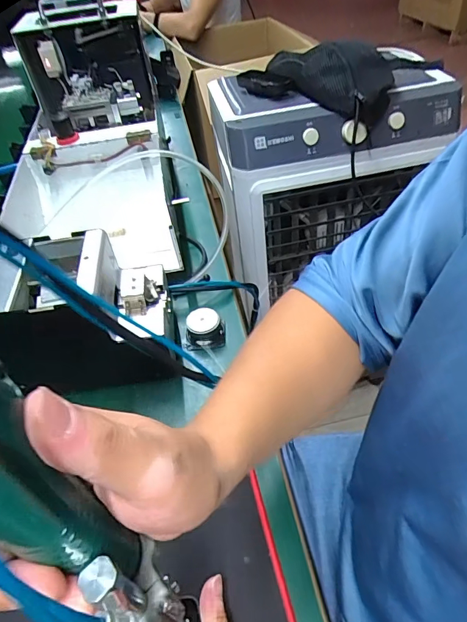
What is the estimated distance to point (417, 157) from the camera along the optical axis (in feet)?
2.353

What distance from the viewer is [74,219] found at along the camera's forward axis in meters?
0.620

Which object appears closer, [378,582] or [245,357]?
[245,357]

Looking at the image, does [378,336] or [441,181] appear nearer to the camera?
[441,181]

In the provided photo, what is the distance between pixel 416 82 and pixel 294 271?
399mm

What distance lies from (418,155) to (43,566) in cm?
76.9

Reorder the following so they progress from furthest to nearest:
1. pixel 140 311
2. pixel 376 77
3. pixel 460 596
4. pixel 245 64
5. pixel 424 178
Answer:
pixel 245 64 > pixel 376 77 > pixel 140 311 > pixel 424 178 > pixel 460 596

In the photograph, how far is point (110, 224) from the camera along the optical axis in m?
0.655

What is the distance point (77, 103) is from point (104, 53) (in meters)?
0.122

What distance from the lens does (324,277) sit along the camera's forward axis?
1.209 ft

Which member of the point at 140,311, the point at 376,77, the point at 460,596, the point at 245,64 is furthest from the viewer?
the point at 245,64

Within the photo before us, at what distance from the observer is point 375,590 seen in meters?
0.371

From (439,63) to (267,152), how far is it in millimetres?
374

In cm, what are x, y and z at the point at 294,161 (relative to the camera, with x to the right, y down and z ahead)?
(10.2, -25.0, 69.4)

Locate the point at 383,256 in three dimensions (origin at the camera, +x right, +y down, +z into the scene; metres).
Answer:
(0.115, -0.042, 0.317)

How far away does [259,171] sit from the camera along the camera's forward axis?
694 millimetres

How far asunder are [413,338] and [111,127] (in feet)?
1.852

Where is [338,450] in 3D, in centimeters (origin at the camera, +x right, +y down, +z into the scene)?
(13.6, 18.0, 54.1)

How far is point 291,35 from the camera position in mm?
1182

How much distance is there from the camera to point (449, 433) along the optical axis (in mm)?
252

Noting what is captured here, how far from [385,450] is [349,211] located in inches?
20.92

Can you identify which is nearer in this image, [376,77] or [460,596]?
[460,596]

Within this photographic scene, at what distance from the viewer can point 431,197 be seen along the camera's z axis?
29.3 cm
